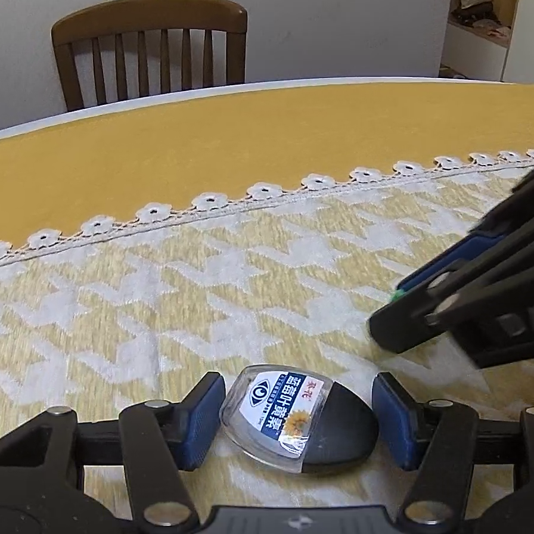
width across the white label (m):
0.024
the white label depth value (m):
0.144
